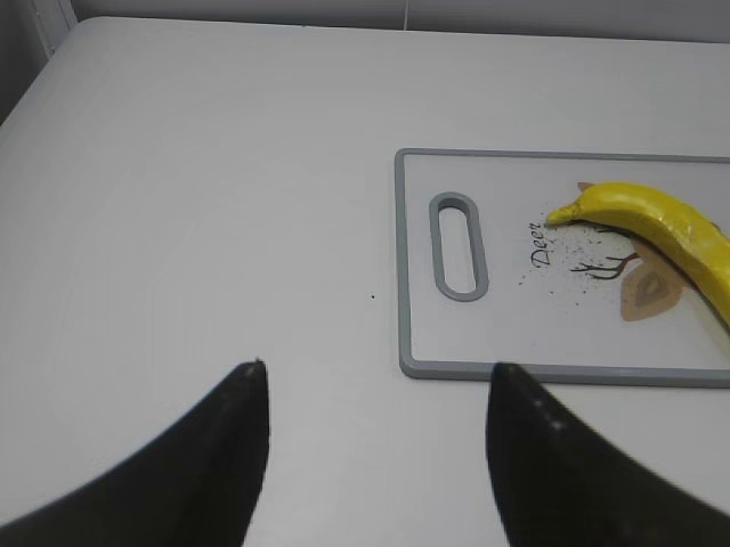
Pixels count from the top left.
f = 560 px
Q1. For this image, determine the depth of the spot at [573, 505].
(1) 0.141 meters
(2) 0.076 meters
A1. (2)

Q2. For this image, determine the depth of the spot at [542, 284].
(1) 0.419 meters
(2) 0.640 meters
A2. (1)

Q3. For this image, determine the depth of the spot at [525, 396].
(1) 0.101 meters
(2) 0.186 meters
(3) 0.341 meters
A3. (1)

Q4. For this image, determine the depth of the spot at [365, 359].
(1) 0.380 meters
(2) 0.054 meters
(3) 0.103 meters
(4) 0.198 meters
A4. (1)

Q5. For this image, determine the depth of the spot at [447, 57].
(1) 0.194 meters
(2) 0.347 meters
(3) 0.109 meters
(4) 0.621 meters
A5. (4)

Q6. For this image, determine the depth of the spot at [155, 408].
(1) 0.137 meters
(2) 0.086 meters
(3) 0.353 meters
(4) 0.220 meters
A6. (3)

